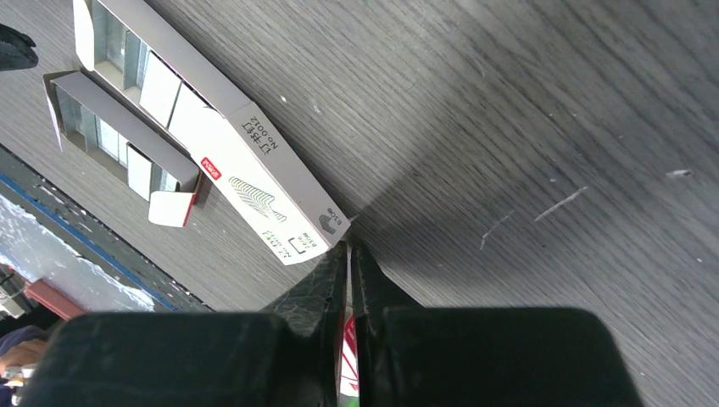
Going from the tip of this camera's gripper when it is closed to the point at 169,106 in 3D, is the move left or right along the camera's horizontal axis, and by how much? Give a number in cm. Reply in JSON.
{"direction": "left", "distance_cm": 5.9}

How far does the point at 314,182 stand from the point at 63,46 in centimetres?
12.5

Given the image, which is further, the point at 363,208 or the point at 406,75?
the point at 363,208

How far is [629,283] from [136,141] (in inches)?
7.23

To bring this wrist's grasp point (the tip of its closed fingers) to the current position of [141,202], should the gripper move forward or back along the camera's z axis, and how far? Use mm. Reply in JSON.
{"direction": "forward", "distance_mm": 70}

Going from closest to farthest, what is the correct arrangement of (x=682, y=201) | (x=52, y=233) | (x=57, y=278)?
(x=682, y=201) → (x=52, y=233) → (x=57, y=278)

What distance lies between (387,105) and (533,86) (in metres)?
0.037

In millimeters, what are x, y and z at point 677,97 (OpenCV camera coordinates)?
(62, -21, 70)

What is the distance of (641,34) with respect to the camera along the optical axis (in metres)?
0.066

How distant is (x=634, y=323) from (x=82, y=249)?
1.357 ft

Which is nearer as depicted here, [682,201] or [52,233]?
[682,201]

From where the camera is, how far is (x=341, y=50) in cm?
9.6

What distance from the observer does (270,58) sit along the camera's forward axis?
4.23 inches

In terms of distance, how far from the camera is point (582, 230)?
0.098m

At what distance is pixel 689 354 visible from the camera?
0.108 m

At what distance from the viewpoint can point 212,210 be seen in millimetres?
185

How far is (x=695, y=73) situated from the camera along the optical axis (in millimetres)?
67

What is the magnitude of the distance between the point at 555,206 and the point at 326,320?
0.067 metres

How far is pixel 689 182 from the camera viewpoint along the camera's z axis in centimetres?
7.9

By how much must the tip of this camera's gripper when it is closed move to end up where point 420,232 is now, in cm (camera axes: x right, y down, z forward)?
(2.6, -1.0, -2.3)

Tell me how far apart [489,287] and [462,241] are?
0.022m

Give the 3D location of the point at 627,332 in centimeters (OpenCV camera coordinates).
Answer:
(8.5, 3.9, 11.4)

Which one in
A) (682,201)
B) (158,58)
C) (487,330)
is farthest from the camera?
(158,58)

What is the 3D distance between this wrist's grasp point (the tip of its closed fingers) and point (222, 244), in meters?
0.090

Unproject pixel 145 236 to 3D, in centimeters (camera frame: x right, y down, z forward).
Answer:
(-14.7, 2.0, 25.6)

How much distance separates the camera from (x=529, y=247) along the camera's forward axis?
109 millimetres

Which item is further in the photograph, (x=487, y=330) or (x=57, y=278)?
(x=57, y=278)
